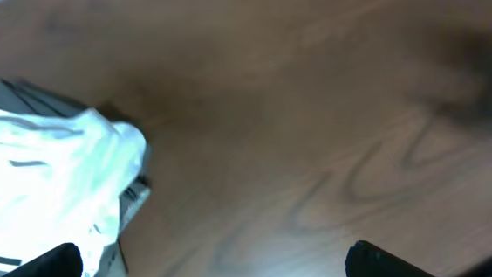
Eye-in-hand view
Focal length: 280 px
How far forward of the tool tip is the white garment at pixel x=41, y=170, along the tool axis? Around 21.9 cm forward.
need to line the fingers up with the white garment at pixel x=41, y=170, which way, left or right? left
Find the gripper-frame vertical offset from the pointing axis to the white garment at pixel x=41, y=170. The gripper should go 8.9 cm down.
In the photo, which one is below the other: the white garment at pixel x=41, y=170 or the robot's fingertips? The robot's fingertips appear below the white garment at pixel x=41, y=170 in the photo.
